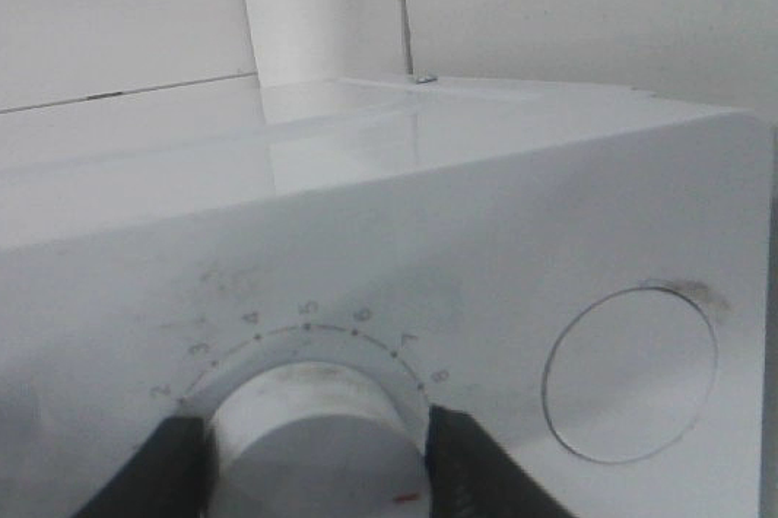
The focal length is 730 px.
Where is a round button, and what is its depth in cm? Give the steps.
Position in the image: (631, 377)
Endpoints: (567, 448), (692, 302)
Apparent size = sqrt((692 - 567)^2 + (448 - 302)^2) = 192 px
Real size ≈ 3.6 cm
Depth = focal length * real size / apparent size = 730 * 3.6 / 192 = 13.7 cm
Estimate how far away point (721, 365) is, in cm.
14.1
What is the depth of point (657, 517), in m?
0.150
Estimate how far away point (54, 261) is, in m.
0.113
